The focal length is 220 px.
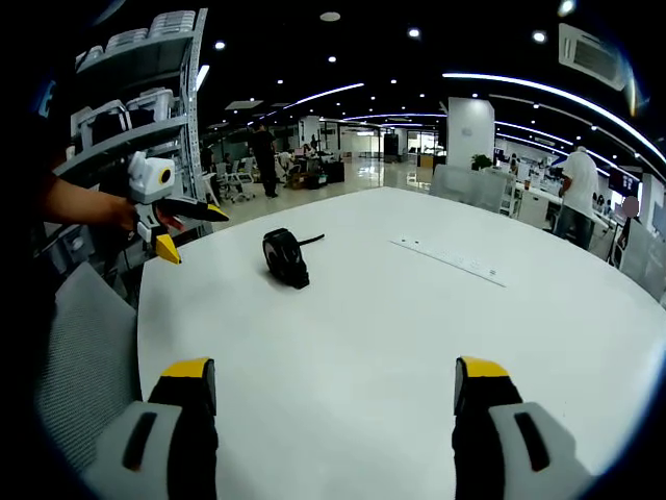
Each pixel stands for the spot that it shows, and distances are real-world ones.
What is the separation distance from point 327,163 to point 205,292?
5.11m

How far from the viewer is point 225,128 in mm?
5028

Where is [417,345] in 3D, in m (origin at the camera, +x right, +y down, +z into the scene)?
(0.103, 0.112, 0.251)

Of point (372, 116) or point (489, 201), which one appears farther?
point (372, 116)

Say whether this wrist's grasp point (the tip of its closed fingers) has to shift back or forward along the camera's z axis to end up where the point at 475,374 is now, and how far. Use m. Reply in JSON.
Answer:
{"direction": "back", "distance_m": 0.046}

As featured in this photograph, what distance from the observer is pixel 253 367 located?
0.746 ft

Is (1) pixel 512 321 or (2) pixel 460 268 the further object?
(2) pixel 460 268

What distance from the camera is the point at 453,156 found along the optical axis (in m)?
4.51

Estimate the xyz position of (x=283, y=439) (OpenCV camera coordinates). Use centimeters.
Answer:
(-5.0, 17.2, 15.1)

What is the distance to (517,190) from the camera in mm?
2079

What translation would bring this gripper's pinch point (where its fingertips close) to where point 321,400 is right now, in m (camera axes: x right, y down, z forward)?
(-0.020, 0.086, 0.067)

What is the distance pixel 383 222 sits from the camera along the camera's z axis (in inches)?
25.11

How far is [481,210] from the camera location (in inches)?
30.78

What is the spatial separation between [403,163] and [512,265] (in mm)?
5680

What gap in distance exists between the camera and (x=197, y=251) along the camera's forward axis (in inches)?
20.24

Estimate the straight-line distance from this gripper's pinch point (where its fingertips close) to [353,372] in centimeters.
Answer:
12.0

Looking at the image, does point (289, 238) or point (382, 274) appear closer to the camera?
point (289, 238)

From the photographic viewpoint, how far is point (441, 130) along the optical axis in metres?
4.72

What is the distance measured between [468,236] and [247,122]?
6.84 meters

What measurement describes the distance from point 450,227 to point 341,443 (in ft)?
2.03

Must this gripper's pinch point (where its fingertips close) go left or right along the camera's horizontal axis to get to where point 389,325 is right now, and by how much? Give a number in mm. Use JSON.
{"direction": "right", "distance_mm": 68}

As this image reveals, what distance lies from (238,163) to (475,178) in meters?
5.01

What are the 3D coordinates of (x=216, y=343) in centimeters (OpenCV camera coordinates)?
(-16.5, 11.9, 25.5)

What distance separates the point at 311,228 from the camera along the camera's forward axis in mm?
610

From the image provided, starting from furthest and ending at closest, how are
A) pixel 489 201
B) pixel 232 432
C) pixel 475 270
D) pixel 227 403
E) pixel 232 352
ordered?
pixel 489 201, pixel 475 270, pixel 232 352, pixel 227 403, pixel 232 432

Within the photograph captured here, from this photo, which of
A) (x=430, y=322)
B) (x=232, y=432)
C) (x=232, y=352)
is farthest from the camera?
(x=430, y=322)

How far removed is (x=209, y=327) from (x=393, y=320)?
0.896 ft
